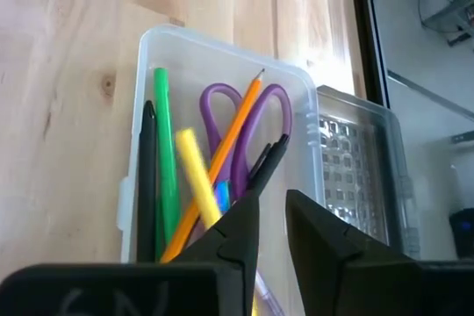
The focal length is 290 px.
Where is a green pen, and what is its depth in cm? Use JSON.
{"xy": [169, 202], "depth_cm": 16.7}
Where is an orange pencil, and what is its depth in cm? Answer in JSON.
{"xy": [181, 235], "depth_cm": 16.0}
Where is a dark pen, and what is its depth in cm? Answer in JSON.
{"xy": [148, 132], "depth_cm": 16.3}
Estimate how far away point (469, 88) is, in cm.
277.2
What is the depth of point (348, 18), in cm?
35.4
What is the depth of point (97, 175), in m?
0.164
